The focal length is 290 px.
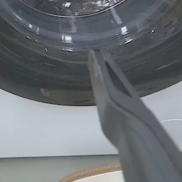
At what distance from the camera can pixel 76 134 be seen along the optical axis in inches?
24.55

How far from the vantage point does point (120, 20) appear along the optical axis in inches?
18.86

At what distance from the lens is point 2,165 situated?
2.201 ft

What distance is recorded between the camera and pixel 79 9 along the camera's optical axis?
46.7 centimetres

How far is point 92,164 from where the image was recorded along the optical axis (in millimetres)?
684

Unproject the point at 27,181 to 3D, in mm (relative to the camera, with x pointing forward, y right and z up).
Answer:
(650, -141, -198)

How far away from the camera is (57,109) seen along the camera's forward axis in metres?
0.563

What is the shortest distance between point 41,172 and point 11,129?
13.6cm

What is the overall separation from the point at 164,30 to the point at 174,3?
0.044 m

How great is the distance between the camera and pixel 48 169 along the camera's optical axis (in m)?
0.674

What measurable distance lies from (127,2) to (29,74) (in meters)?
0.200

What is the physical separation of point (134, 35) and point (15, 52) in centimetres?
19.4

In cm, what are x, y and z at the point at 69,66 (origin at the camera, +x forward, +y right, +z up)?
(47.3, -3.6, 3.9)

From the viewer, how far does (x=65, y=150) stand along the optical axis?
0.659 meters

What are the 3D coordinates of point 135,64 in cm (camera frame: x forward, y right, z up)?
(47.2, 6.8, 4.3)

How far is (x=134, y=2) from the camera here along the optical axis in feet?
1.537
